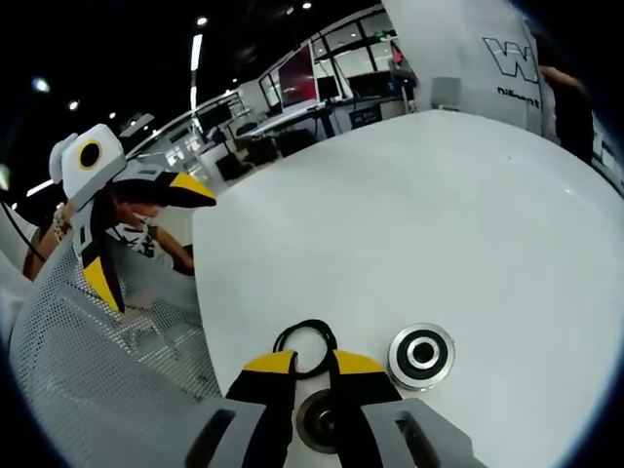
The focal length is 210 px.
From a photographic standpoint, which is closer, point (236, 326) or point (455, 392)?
point (455, 392)

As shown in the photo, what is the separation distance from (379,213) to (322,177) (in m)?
0.162

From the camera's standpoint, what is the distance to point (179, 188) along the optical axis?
14.3 centimetres

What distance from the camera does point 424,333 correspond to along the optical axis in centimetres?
10.3

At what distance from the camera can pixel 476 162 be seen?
265 millimetres

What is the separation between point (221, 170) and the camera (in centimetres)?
325.7

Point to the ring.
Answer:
(304, 344)

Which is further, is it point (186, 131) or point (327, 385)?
point (186, 131)

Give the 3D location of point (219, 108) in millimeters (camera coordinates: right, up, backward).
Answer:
(-1551, 2321, -2556)

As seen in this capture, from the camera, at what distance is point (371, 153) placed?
385mm

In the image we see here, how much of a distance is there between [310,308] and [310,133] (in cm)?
232.4

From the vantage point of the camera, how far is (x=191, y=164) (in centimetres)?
405.8

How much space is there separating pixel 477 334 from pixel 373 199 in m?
0.201

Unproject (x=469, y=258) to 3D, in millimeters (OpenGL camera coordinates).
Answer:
(140, -8, -147)

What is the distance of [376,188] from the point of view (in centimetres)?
27.3

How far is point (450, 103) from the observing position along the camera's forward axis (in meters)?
1.291

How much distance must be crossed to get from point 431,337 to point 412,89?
8.462 ft

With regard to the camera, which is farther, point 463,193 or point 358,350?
point 463,193
